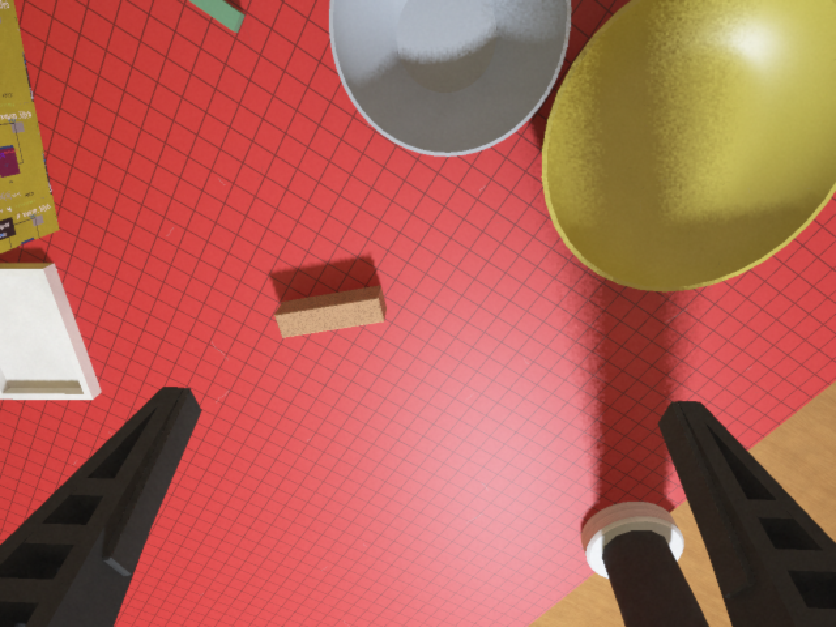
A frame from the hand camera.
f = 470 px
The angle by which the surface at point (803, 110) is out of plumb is 50°.
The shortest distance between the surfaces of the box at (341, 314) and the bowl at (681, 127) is 0.126 m.
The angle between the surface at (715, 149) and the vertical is 90°.
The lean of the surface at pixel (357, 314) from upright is 90°.
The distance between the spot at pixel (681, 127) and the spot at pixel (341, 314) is 0.251 m.
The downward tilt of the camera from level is 64°.
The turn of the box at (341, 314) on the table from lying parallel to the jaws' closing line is 11°.
